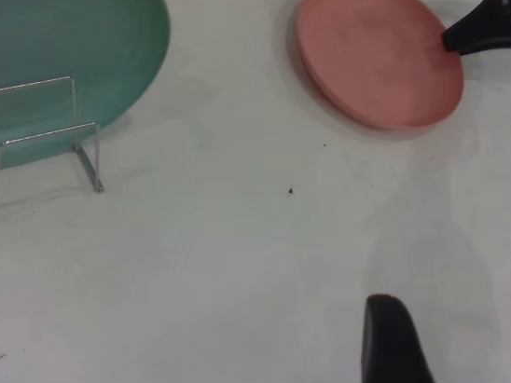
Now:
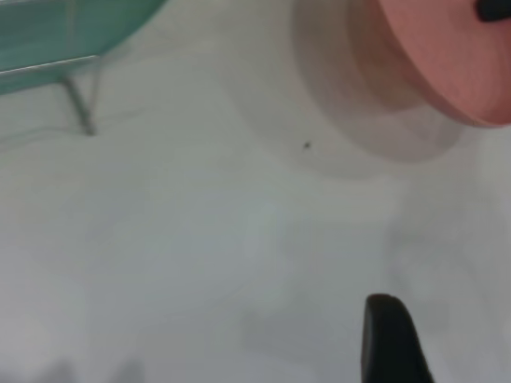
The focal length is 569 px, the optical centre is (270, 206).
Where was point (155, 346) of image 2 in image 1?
[158, 369]
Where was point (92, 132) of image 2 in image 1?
[100, 190]
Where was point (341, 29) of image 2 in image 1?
[317, 91]
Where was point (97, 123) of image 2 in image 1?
[103, 181]
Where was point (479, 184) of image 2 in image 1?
[456, 218]
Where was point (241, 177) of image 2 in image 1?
[231, 221]
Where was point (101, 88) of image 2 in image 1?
[107, 154]
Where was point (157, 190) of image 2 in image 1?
[157, 235]
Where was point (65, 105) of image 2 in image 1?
[78, 169]
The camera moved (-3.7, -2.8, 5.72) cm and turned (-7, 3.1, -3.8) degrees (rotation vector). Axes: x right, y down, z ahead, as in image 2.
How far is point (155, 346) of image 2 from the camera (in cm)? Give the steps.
Same point in image 1: (158, 369)
Lens distortion: small
Corrected for the turn = (158, 369) rotated by (7, -3.1, 3.8) degrees = (121, 289)
Disparity in y = 289 - 346 = -57 px
Pixels from centre = 289 - 206 = 83 px
Depth = (focal length * move down - pixels from centre * move ahead) / disparity = (569 * (-2.8) - 83 * 5.72) / (-57) = (-1593.2 - 474.76) / (-57) = -2067.96 / (-57) = 36.3 cm
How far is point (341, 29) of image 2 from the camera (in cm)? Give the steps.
Same point in image 1: (317, 91)
Lens distortion: small
Corrected for the turn = (317, 91) rotated by (7, -3.1, 3.8) degrees = (297, 19)
Disparity in x = 297 - 341 = -44 px
Pixels from centre = 297 - 270 = 27 px
Depth = (focal length * move right - pixels from centre * move ahead) / disparity = (569 * (-3.7) - 27 * 5.72) / (-44) = (-2105.3 - 154.44) / (-44) = -2259.74 / (-44) = 51.4 cm
